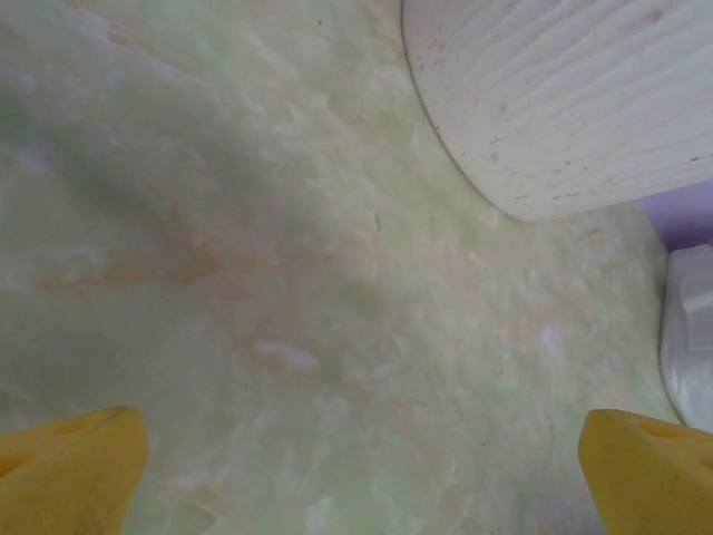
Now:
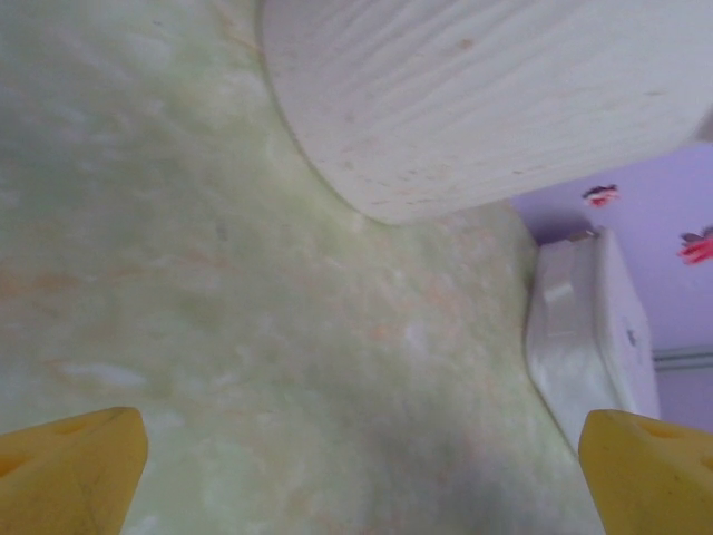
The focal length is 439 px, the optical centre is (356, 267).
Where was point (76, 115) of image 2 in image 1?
[259, 108]
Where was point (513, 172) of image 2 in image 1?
[689, 159]
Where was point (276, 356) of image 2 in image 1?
[429, 349]
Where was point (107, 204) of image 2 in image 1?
[285, 191]
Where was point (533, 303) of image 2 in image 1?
[667, 313]
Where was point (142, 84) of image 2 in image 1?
[309, 79]
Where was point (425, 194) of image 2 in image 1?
[575, 187]
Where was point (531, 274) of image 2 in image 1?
[663, 282]
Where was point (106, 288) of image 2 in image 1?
[286, 271]
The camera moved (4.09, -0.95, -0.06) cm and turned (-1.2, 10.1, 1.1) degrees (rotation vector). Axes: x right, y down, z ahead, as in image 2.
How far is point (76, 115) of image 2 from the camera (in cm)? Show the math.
Same point in image 1: (259, 108)
Lens distortion: small
Without the rotation = (259, 108) rotated by (1.2, -10.1, -1.1) degrees = (169, 91)
Disparity in x = 169 − 76 = 93 px
Pixels from centre = 169 − 356 = -187 px
Depth = (focal length × move right − pixels from centre × move ahead) / disparity = (439 × 4.09 − (-187) × (-0.06)) / 93 = (1795.51 − 11.22) / 93 = 1784.29 / 93 = 19.2 cm
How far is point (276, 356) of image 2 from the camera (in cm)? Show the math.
Same point in image 1: (429, 349)
Lens distortion: small
Without the rotation = (429, 349) rotated by (1.2, -10.1, -1.1) degrees = (352, 338)
Disparity in x = 352 − 276 = 76 px
Pixels from centre = 352 − 356 = -4 px
Depth = (focal length × move right − pixels from centre × move ahead) / disparity = (439 × 4.09 − (-4) × (-0.06)) / 76 = (1795.51 − 0.24) / 76 = 1795.27 / 76 = 23.6 cm
